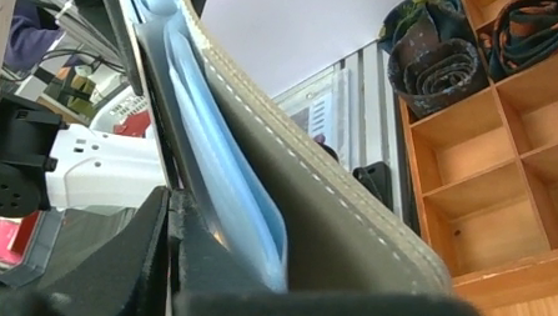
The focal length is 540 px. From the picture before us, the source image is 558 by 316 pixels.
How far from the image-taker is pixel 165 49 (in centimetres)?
12.0

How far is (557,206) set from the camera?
18.04 inches

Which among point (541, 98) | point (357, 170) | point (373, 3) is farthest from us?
point (373, 3)

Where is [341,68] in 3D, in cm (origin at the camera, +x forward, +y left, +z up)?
(76.4, -8.4, 12.6)

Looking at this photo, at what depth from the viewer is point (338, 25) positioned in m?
0.731

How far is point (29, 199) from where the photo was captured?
419mm

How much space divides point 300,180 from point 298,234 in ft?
0.038

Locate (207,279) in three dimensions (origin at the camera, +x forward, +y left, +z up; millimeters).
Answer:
(83, 11, -19)

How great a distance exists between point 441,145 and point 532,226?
123 mm

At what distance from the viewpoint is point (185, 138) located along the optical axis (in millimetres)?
121

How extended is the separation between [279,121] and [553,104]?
1.536 feet

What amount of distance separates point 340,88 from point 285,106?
100 millimetres

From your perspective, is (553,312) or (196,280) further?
(553,312)

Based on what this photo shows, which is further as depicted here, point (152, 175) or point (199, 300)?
point (152, 175)

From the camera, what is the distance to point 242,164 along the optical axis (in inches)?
4.36

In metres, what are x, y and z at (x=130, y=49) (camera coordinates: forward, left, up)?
(0.183, 0.053, 0.038)

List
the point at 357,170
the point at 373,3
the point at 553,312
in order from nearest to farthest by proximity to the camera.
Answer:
the point at 553,312 → the point at 357,170 → the point at 373,3

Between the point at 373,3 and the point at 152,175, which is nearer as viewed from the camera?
the point at 152,175

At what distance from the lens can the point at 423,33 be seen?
22.74 inches

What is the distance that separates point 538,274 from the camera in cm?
41.1

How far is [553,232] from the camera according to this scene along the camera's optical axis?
0.423m

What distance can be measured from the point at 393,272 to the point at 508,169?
39.2cm
